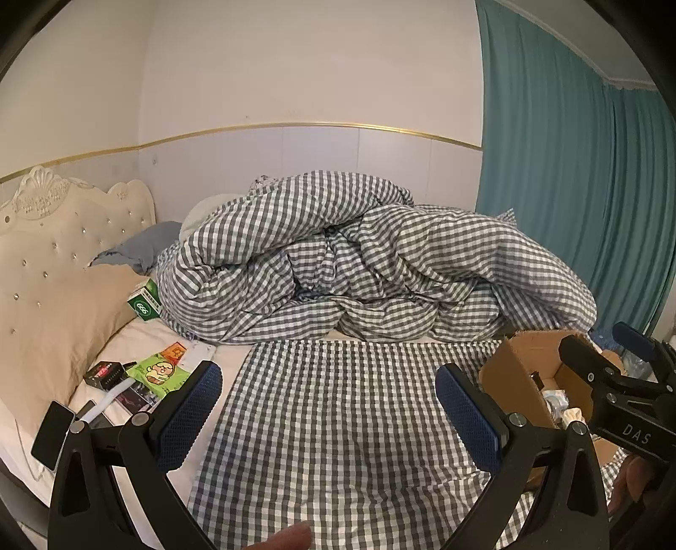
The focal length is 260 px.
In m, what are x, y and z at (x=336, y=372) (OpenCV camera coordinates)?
(0.018, 0.176, 0.542)

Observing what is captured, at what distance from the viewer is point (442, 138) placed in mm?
1137

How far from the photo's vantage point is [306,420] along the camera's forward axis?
1.399 feet

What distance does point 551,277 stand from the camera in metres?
0.42

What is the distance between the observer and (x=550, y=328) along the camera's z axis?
0.46 m

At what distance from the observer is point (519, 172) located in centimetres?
121.8

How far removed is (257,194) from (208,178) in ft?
3.32

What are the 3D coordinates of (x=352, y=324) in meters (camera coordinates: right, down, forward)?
(0.058, 0.083, 0.626)

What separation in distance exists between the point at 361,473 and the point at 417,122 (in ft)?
4.80

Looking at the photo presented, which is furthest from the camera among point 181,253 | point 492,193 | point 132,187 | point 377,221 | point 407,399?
point 492,193

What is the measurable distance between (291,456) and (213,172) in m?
1.41

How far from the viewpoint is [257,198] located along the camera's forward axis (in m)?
0.49

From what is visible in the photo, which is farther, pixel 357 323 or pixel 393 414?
pixel 357 323

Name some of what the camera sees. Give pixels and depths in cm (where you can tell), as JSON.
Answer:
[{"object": "checked sheet", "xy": [338, 406], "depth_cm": 45.7}, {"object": "pillow", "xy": [64, 326]}]

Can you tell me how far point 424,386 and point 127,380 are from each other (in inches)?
25.31

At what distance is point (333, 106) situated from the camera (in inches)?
42.90

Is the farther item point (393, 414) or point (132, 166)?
point (132, 166)

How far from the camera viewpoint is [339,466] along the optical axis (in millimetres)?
345
